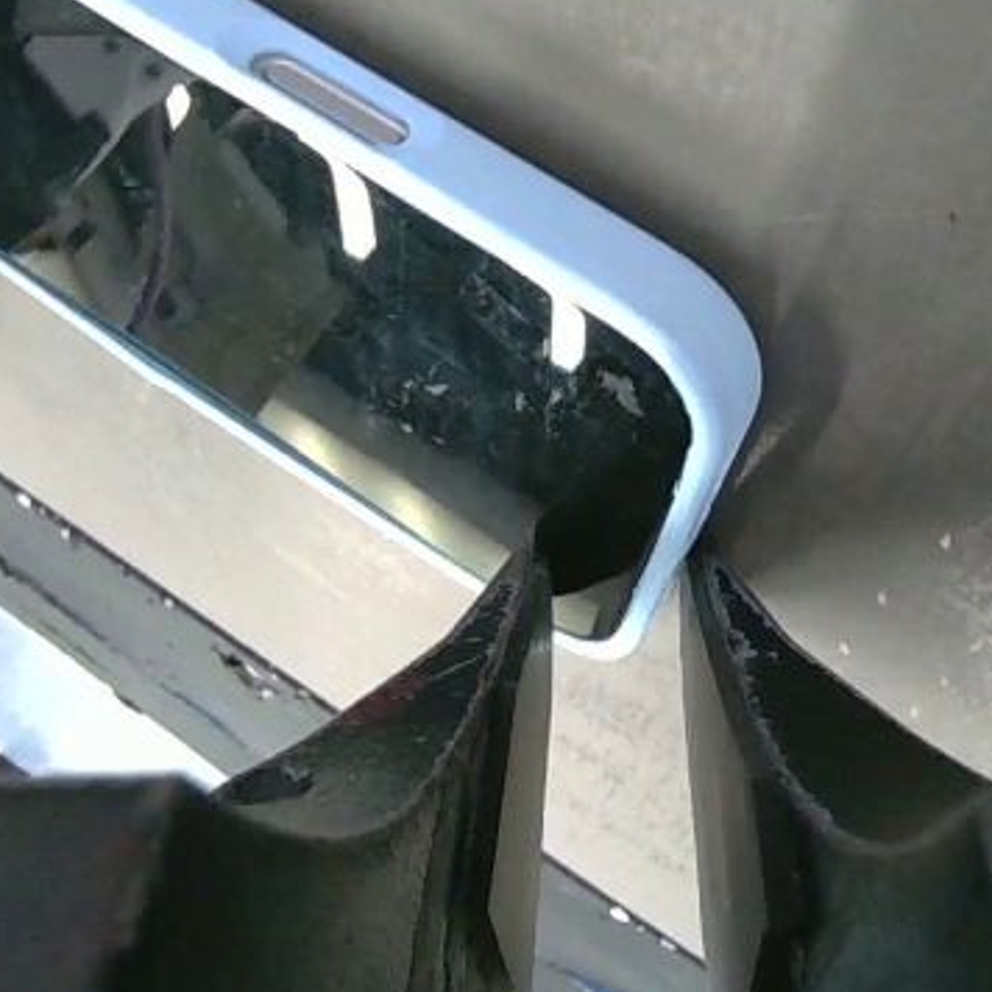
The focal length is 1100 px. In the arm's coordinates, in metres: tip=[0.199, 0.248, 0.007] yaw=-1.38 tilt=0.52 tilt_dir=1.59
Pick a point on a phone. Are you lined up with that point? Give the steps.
Phone: at (391, 305)
Where the gripper would land: (627, 567)
Gap right in the picture ≈ -0.028 m
Gap up in the picture ≈ 0.038 m
Picture right, in the arm's axes = (cos(yaw), sin(yaw)) = (cos(-1.38), sin(-1.38)) = (0.190, -0.982)
Picture up, in the arm's axes = (-sin(yaw), cos(yaw)) = (0.982, 0.190)
Move = gap right × picture right + gap up × picture up = -0.028 × (0.190, -0.982) + 0.038 × (0.982, 0.190) = (0.032, 0.035) m
Goal = tip + move = (0.199, 0.248) + (0.032, 0.035) = (0.231, 0.283) m
Length of the move = √(0.032² + 0.035²) = 0.047 m
Lined up (within 0.02 m)? 0.047 ≥ 0.02, so no
